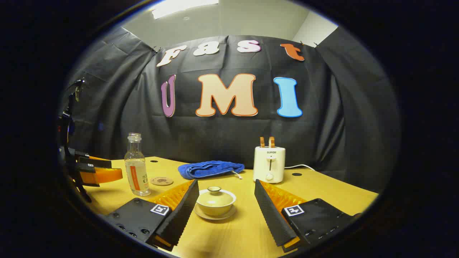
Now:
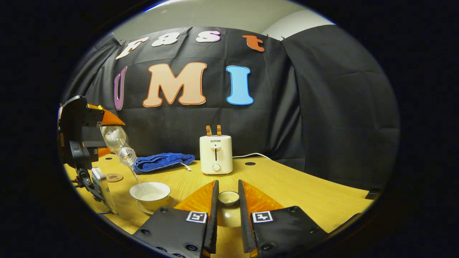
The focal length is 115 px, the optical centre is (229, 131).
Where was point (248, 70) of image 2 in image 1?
[294, 81]
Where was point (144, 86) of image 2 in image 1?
[195, 95]
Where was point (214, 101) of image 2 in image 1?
[265, 112]
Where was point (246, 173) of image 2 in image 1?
[293, 182]
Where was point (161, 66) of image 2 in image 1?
[210, 77]
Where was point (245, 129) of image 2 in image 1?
[294, 140]
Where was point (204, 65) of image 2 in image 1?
[253, 76]
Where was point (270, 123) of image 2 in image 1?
[317, 135]
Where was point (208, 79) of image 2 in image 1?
[257, 91]
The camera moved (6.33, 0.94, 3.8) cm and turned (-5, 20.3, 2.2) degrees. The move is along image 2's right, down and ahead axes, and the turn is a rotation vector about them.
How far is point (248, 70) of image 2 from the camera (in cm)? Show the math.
Match in image 1: (294, 81)
Lens distortion: too large to triangulate
Depth ≈ 70.4 cm
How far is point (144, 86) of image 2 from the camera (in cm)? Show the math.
Match in image 1: (195, 95)
Lens distortion: too large to triangulate
Depth ≈ 52.8 cm
